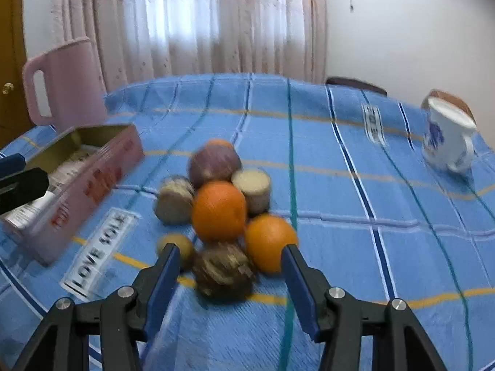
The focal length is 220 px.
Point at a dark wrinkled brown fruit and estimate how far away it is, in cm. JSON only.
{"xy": [215, 160], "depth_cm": 18.9}
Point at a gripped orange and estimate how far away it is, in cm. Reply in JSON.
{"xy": [219, 206], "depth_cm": 14.8}
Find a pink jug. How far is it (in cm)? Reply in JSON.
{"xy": [74, 86], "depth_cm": 35.4}
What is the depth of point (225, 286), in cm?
12.2
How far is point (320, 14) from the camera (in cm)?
161.1
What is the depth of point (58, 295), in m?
0.12
